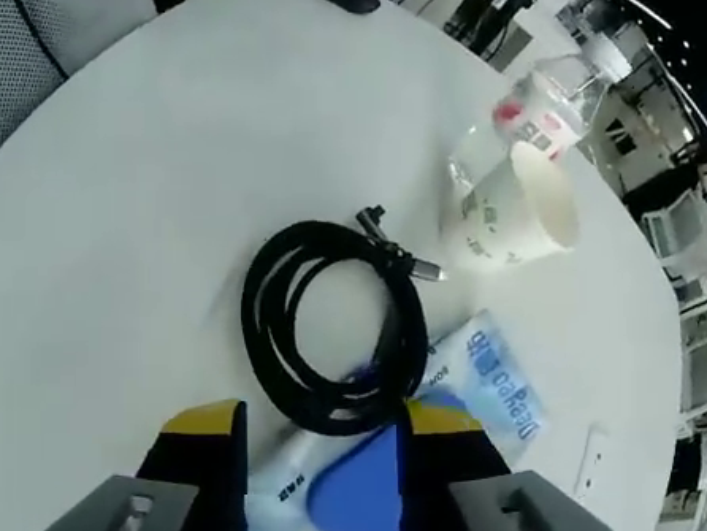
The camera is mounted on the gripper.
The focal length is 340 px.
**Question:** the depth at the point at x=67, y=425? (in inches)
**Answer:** Around 4.1 in.

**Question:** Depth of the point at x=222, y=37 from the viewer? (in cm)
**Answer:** I'd say 22.7 cm.

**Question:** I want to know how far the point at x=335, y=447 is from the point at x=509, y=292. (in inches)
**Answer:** Around 7.3 in.

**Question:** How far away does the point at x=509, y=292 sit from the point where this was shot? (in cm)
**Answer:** Somewhere near 25.5 cm.

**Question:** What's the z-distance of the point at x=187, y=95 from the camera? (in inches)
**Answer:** It's 7.6 in away.

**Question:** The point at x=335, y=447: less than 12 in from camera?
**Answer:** yes

